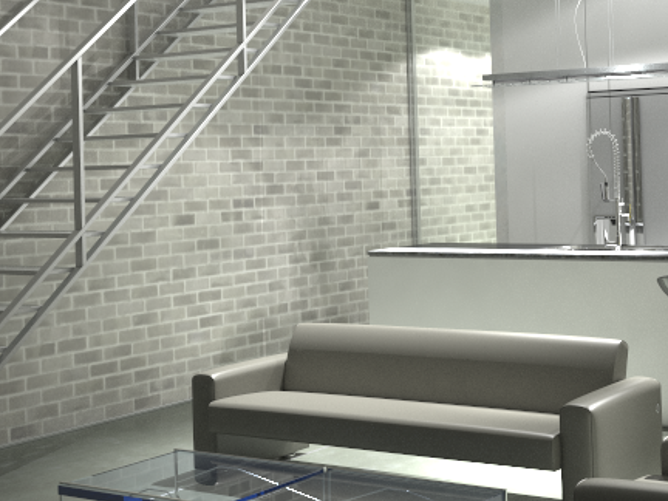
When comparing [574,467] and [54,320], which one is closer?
[574,467]

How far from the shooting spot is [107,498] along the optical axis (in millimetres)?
5547

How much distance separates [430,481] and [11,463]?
2748 mm

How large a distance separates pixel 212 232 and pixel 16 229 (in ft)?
6.06

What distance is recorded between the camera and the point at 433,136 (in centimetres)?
1154

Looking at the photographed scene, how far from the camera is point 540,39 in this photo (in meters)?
10.3

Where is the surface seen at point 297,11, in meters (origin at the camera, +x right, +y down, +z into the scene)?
(-0.23, -1.51, 8.58)

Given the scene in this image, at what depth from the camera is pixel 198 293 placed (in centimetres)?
926

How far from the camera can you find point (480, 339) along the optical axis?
265 inches

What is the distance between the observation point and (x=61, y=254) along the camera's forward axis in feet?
22.4

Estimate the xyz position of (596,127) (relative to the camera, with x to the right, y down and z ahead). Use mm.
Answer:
(1904, -899, 10040)

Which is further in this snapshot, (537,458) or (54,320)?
(54,320)

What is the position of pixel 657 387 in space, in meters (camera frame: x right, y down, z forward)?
(1.46, 0.61, 6.36)

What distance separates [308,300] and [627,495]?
6207 millimetres

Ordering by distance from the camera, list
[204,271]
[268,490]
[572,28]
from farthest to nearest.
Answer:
[572,28] → [204,271] → [268,490]

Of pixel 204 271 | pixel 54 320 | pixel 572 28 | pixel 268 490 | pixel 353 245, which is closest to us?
pixel 268 490

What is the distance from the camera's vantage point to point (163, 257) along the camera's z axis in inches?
352

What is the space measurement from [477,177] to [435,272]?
110 inches

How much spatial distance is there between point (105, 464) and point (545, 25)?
4.92 meters

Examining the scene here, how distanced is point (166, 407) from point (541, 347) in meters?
3.22

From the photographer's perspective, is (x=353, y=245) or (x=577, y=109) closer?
(x=577, y=109)

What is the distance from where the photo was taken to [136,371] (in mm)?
8744

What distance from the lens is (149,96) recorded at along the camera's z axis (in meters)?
8.79
